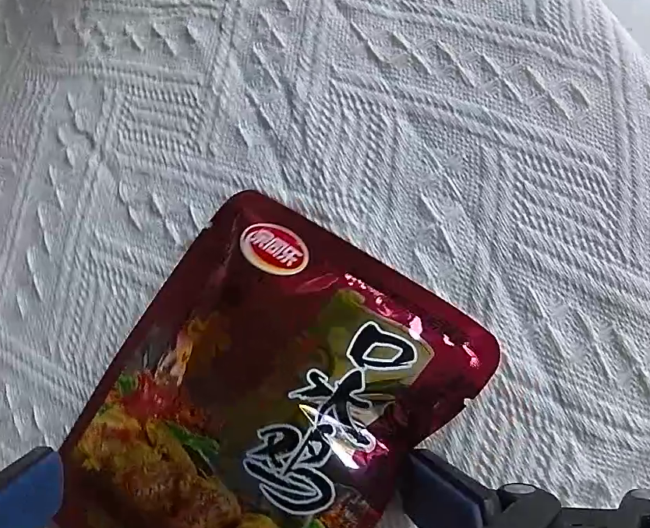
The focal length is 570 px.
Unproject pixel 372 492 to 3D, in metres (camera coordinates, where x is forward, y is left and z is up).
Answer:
(0.127, -0.012, -0.052)

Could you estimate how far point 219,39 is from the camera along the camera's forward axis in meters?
0.22

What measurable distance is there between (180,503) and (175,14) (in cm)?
19.0

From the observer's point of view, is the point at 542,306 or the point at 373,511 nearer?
the point at 373,511

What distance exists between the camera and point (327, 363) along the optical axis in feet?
0.42

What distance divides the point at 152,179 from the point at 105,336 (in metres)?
0.06

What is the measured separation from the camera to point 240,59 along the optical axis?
0.21 meters

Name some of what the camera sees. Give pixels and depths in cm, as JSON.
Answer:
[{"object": "dark red snack pouch", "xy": [275, 406], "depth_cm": 12.9}]

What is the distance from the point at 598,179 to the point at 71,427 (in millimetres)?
196

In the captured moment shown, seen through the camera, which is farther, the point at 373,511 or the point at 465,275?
the point at 465,275

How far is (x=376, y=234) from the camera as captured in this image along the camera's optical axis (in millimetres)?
181

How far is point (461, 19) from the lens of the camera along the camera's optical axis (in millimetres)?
197

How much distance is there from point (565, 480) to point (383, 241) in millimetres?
91

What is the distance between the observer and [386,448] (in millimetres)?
126

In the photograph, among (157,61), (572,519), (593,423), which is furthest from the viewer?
(157,61)

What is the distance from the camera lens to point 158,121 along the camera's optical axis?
0.21 m

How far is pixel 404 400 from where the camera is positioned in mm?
128

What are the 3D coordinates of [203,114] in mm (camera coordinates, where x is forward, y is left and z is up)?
(207, 44, 56)
